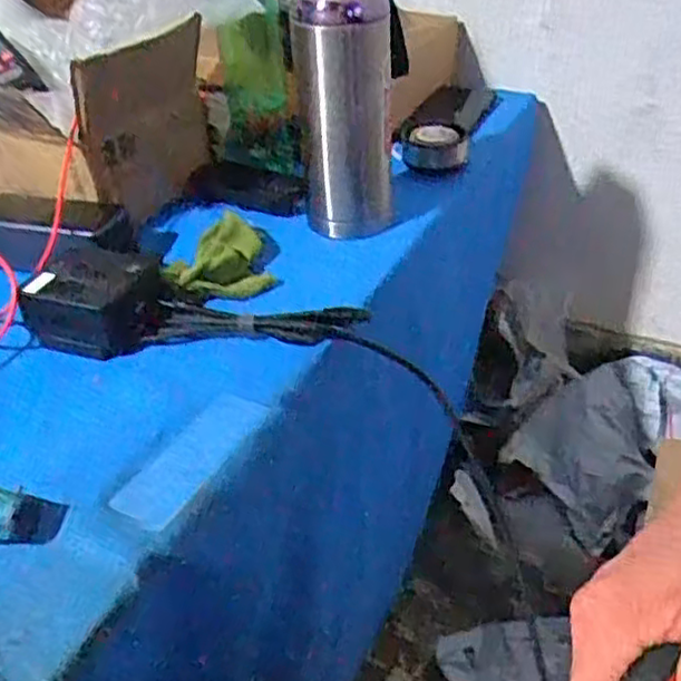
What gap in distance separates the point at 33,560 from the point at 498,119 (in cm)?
69.5

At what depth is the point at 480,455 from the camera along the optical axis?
106.2 cm

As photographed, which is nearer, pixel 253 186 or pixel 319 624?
pixel 319 624

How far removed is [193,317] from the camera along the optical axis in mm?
570

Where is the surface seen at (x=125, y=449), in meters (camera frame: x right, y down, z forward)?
(-0.135, 0.069, 0.489)

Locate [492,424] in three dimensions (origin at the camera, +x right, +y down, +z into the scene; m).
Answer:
(0.211, 0.116, 1.060)

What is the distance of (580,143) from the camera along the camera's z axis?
109.4 cm

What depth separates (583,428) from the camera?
3.455ft

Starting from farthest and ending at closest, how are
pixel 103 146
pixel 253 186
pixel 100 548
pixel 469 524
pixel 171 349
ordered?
pixel 469 524 → pixel 253 186 → pixel 103 146 → pixel 171 349 → pixel 100 548

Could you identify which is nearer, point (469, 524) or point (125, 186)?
point (125, 186)

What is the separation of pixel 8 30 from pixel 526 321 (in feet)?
2.317

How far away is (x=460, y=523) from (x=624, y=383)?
29.6cm

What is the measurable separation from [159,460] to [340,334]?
16.4 cm

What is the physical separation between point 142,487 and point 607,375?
2.507 ft

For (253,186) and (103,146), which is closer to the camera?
(103,146)

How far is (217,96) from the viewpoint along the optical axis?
2.516 ft

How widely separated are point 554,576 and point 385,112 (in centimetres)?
69.0

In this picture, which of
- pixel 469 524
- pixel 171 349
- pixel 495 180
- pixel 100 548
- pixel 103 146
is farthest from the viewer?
pixel 469 524

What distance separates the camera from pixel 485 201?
96.1 cm

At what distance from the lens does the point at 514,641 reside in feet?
3.290

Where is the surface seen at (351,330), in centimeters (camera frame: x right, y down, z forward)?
(0.8, -0.8, 57.3)

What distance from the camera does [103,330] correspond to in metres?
0.555

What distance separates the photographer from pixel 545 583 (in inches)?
40.38
